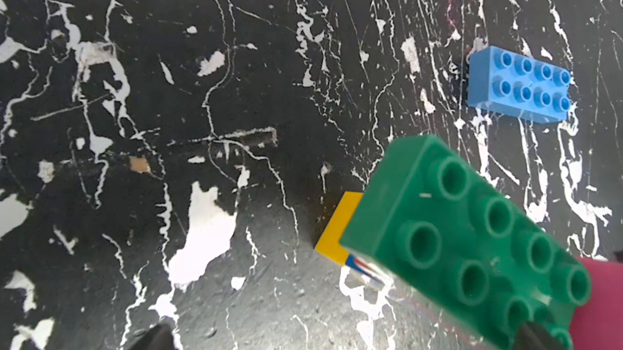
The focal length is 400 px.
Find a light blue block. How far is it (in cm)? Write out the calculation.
Position in the image: (519, 87)
Edge pixels: (469, 73), (568, 97)
Size in the image = sqrt((568 - 469)^2 + (97 - 73)^2) = 102 px
Actual size ≈ 6.5 cm
Depth = focal length * actual size / size in the image = 400 * 6.5 / 102 = 25.5 cm
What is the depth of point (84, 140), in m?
0.167
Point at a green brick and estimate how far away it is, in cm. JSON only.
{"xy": [435, 224], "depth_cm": 9.3}
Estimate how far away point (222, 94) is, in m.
0.191
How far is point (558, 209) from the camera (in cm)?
27.0
